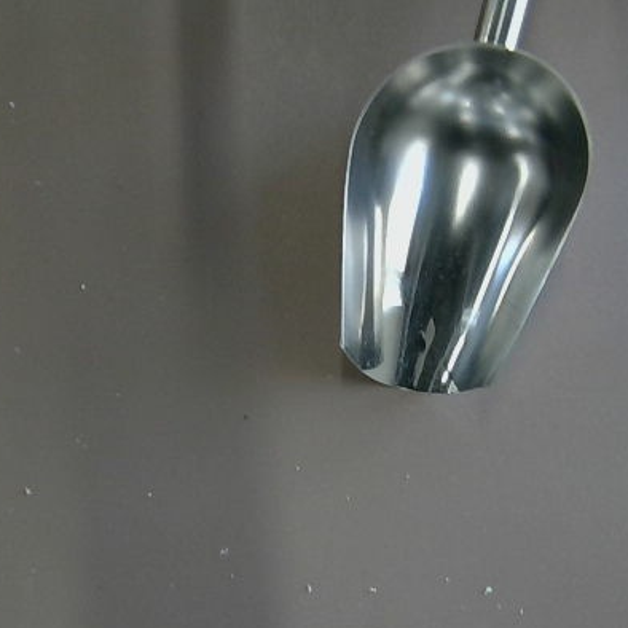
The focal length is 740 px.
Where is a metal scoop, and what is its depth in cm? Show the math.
Position in the image: (469, 149)
Edges: (457, 391), (472, 44)
Apparent span = √((472 − 457)² + (391 − 44)²) = 347 px
Physical span ≈ 14.2 cm
Depth = focal length × physical span / apparent span = 740 × 14.2 / 347 = 30.3 cm
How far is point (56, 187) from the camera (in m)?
0.344
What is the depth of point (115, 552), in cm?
34.0
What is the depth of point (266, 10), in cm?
34.1
